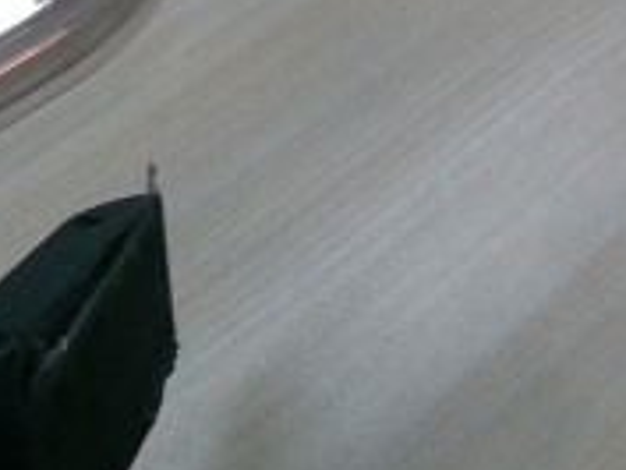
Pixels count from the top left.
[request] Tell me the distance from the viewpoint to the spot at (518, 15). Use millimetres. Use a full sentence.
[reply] Measured from the camera, the spot at (518, 15) is 158 millimetres away.
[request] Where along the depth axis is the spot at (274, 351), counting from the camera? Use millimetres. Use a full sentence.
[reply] The estimated depth of the spot at (274, 351) from the camera is 131 millimetres.
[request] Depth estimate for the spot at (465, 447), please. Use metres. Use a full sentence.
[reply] The z-distance from the camera to the spot at (465, 447) is 0.121 metres.
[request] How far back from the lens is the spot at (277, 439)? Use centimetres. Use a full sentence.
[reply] From the lens, the spot at (277, 439) is about 12.5 centimetres away.
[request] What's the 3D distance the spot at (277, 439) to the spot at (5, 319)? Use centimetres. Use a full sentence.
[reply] The straight-line distance between the spot at (277, 439) and the spot at (5, 319) is 6.4 centimetres.
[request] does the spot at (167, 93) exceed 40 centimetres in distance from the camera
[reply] No
